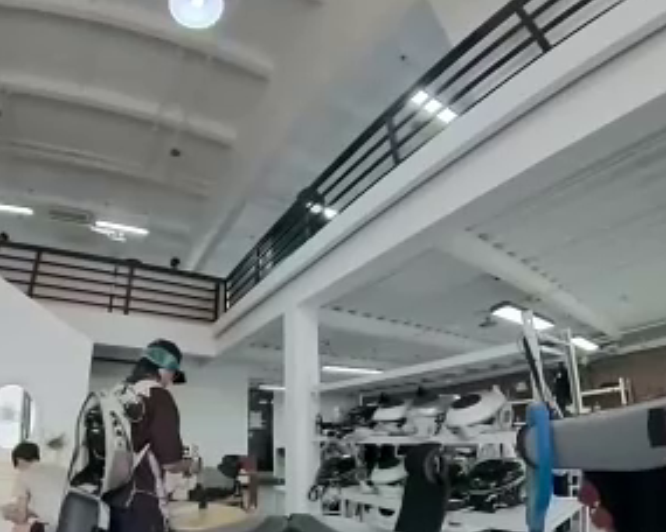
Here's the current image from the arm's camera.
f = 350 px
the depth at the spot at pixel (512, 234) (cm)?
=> about 290.1 centimeters
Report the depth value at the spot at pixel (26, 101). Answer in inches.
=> about 185.6 inches
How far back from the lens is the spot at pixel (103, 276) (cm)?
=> about 476.0 centimeters
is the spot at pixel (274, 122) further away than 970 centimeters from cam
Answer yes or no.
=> no
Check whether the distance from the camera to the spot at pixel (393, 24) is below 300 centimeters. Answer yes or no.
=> no
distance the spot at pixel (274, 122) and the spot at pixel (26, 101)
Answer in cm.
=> about 433.5 centimeters
